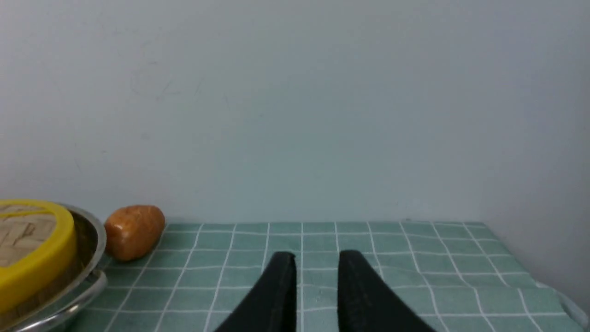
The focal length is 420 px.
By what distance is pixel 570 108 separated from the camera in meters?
0.53

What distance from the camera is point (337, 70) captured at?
0.51 meters

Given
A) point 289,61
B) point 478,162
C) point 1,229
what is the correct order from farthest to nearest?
point 478,162 → point 289,61 → point 1,229

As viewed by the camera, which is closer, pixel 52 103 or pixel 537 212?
pixel 52 103

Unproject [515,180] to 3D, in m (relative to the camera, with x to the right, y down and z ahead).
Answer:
(0.292, 0.010, 0.579)

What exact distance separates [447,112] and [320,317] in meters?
0.30

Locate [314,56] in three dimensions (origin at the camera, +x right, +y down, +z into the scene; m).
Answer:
(0.013, -0.142, 0.506)

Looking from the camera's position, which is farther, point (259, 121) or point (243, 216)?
point (243, 216)

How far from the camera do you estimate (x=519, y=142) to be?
55.5cm

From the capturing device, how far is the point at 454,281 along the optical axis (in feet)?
1.57

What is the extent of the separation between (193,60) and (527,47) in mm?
400

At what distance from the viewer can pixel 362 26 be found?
1.612 feet

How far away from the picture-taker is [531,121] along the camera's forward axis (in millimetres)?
543

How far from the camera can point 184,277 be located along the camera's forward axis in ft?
1.59

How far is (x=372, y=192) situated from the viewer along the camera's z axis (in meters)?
0.59

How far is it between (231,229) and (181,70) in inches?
8.77

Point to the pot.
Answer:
[90, 239]
